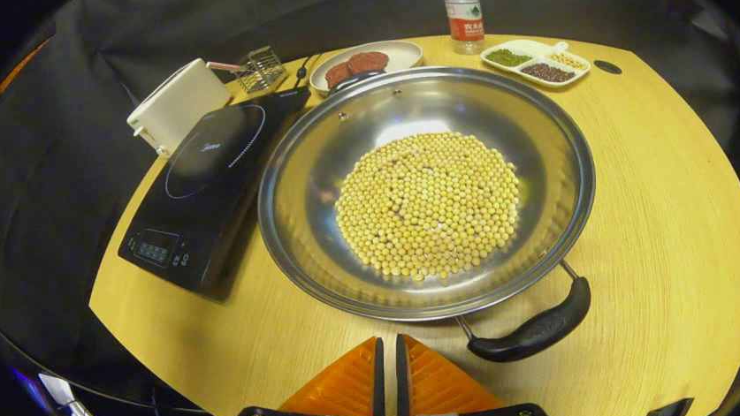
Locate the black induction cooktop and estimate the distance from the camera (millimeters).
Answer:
[204,173], 328 millimeters

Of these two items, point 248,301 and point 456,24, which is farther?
point 456,24

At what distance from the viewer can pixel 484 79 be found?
0.777ft

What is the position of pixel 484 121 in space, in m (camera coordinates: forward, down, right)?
(0.257, -0.101, 0.114)

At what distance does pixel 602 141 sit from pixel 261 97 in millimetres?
495

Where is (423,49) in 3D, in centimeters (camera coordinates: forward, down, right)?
(47.1, -35.9, 10.2)

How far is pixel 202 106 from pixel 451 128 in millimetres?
521

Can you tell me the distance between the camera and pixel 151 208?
0.331 meters

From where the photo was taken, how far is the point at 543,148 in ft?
0.664

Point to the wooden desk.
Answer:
(664, 191)

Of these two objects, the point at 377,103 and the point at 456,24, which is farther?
the point at 456,24

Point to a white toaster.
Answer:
(178, 104)

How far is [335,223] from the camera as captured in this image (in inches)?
10.09

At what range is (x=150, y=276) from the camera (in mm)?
328

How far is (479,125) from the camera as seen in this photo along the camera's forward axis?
261 mm

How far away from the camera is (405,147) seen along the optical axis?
11.23 inches

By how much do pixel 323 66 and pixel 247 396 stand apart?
0.582 metres

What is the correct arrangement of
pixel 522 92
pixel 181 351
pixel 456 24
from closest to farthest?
1. pixel 522 92
2. pixel 181 351
3. pixel 456 24

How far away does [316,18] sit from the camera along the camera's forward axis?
496 mm

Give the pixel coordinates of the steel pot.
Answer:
(310, 164)

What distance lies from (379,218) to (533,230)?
5.15 inches

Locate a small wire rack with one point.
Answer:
(260, 67)
